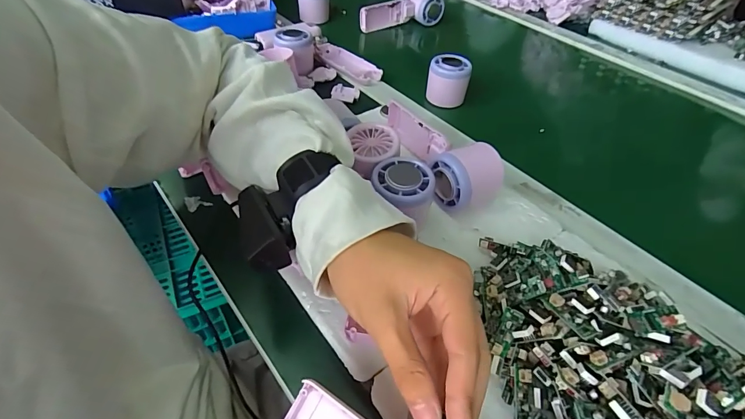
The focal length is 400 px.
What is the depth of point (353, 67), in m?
0.608
